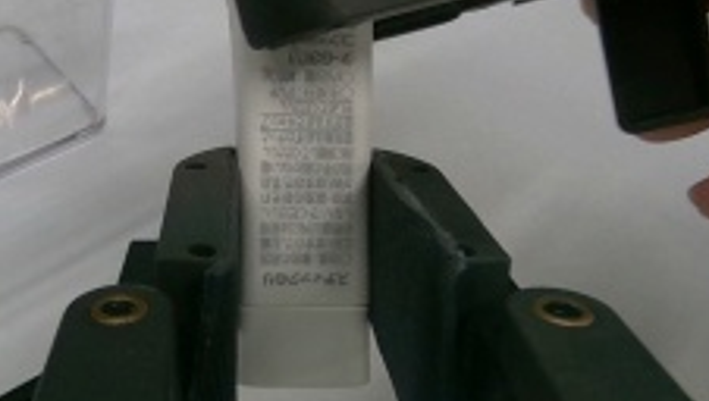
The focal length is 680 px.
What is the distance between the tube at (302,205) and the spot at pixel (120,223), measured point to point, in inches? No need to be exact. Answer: roughly 4 in
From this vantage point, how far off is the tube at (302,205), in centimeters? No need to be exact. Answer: roughly 10 cm
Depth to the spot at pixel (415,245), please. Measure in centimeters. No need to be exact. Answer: roughly 9 cm
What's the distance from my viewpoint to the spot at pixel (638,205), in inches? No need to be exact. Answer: roughly 11 in
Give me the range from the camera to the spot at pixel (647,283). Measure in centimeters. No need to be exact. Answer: roughly 24 cm
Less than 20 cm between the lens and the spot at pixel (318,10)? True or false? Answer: true
